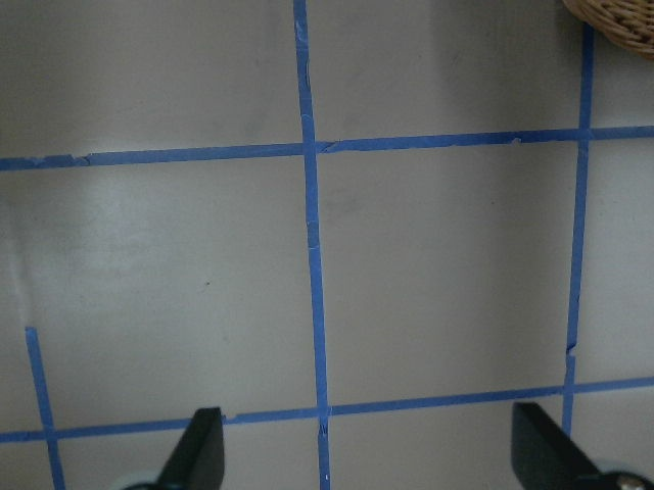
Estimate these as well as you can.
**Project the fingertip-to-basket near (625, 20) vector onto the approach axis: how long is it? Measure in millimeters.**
177

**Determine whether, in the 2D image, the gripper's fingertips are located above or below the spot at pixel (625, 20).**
below

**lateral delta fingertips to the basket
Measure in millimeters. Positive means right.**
185

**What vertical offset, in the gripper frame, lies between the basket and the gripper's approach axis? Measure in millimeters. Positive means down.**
-192

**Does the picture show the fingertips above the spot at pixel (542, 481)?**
yes

